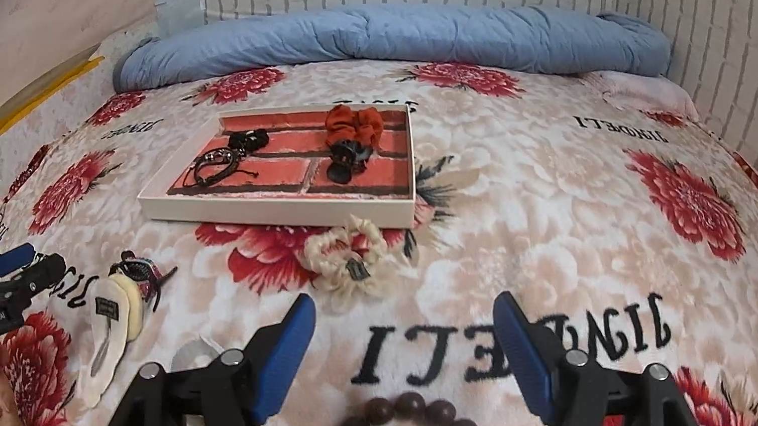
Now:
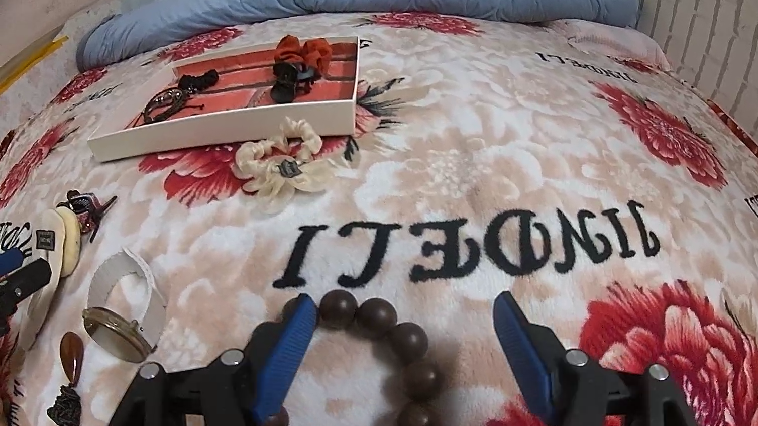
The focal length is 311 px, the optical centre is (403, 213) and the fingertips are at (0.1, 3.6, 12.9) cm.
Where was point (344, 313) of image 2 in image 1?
[415, 410]
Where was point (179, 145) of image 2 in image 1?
[238, 221]
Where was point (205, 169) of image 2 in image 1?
[269, 252]
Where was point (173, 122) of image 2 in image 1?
[232, 199]
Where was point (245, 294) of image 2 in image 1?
[327, 389]
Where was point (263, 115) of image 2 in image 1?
[327, 208]
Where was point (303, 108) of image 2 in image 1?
[366, 205]
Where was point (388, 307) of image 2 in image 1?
[450, 406]
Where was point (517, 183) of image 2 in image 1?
[556, 285]
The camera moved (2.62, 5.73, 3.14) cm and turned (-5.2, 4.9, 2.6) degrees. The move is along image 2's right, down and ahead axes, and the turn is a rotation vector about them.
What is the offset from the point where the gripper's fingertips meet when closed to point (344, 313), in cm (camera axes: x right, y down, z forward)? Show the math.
Same point in image 1: (415, 410)
Lens distortion: too large to triangulate
Depth ~ 13.9 cm
Right of the camera ~ -2.7 cm
Down from the camera ~ 4.7 cm
Offset = (right, down, depth) - fingertips = (-2.7, 4.7, 13.9) - (0.1, 3.6, 12.9) = (-2.8, 1.1, 1.0) cm
Between the fingers? maybe
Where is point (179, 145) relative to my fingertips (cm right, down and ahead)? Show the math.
Same point in image 1: (238, 221)
Lens distortion: too large to triangulate
Depth ~ 24.1 cm
Right of the camera ~ -21.9 cm
Down from the camera ~ -6.6 cm
Offset = (right, down, depth) - fingertips = (-21.9, -6.6, 24.1) - (0.1, 3.6, 12.9) = (-22.0, -10.2, 11.2) cm
Between the fingers? no
